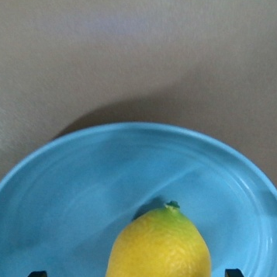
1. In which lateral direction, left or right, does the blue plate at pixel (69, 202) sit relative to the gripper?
left
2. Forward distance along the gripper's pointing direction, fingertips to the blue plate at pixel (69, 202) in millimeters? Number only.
38
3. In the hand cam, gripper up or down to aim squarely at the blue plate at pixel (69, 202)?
up
